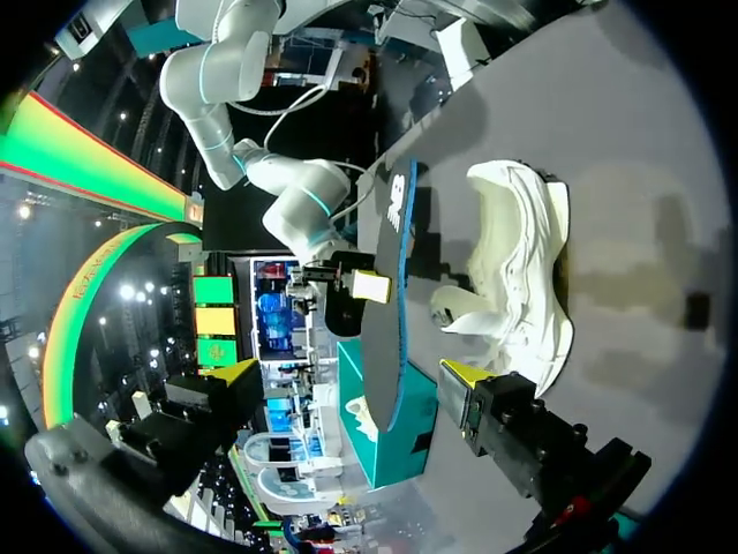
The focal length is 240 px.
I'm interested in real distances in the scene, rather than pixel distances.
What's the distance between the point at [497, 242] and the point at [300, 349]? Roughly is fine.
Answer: approximately 6.8 m
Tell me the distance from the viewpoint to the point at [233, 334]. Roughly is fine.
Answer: approximately 6.2 m
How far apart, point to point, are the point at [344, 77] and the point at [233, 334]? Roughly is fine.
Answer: approximately 6.8 m
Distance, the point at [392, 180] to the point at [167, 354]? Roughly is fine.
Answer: approximately 7.4 m
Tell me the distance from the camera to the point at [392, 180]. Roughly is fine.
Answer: approximately 0.2 m
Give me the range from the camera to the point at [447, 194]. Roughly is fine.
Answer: approximately 0.4 m
